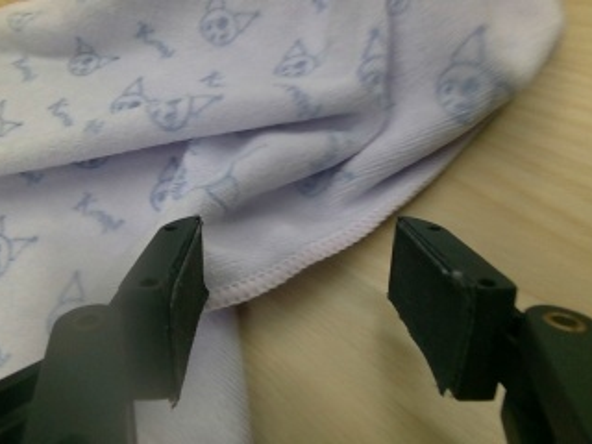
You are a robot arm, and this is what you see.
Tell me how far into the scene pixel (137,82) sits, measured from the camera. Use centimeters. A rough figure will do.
about 17 cm
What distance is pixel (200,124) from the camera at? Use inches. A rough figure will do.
about 6 in
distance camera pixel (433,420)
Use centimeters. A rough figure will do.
about 12 cm
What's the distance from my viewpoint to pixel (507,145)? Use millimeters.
about 154 mm
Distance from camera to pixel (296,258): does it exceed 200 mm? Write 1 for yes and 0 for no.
0
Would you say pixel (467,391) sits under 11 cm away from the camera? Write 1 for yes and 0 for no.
1
